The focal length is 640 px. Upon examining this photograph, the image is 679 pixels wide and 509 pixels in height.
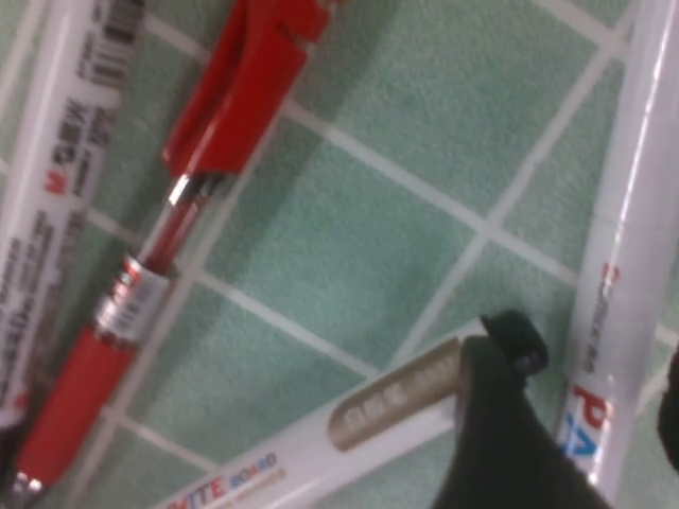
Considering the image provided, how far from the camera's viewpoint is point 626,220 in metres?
0.124

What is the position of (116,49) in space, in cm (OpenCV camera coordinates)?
(-3.7, -3.7, 11.2)

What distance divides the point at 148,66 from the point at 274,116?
0.097 ft

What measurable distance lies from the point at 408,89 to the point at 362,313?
4.8 centimetres

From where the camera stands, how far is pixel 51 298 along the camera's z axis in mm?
127

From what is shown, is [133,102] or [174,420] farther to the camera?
[174,420]

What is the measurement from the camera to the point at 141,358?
14.5 cm

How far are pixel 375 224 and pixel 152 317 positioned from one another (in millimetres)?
50

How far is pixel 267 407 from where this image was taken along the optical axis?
0.485ft

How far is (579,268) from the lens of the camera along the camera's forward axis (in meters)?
0.134

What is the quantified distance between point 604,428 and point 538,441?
0.219ft

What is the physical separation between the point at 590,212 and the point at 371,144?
0.047 m

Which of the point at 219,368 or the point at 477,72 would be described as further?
the point at 219,368

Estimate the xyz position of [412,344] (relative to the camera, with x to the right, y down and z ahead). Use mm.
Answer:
(18, 18, 141)

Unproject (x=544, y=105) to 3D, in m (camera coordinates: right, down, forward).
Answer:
(0.042, -0.031, 0.126)

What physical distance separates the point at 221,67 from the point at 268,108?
1.1 cm

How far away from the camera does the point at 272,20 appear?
10.9cm

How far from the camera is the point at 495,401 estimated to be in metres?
0.085

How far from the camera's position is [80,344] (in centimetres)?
13.0

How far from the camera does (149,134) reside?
0.429 ft

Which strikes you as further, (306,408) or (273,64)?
(306,408)
